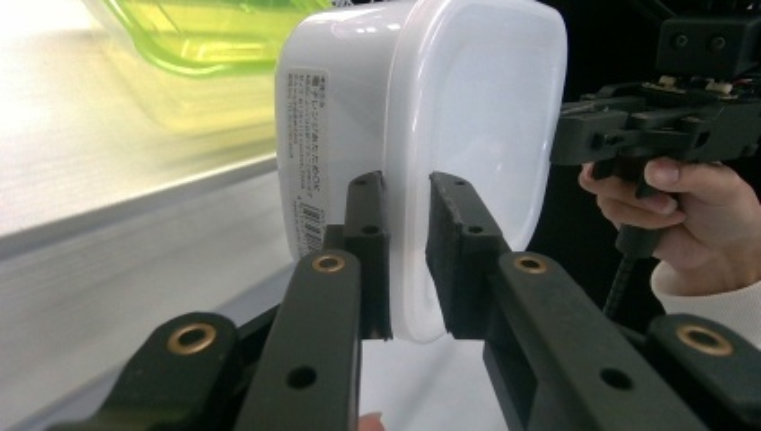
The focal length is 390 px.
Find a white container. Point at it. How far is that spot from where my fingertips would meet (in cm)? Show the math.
Where the fingertips would meet: at (397, 198), depth ~ 10.8 cm
White container: at (419, 85), depth ~ 10.9 cm
Ahead = object depth - fingertip depth = 10.9 - 10.8 = 0.1 cm
Right of the fingertips ~ 0.6 cm
Down from the fingertips ~ -3.2 cm
Total distance = sqrt(ahead**2 + right**2 + down**2) = sqrt(0.1**2 + 0.6**2 + (-3.2)**2) = 3.3 cm
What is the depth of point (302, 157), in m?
0.16
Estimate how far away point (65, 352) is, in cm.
27.7
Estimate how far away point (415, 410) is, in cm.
39.7
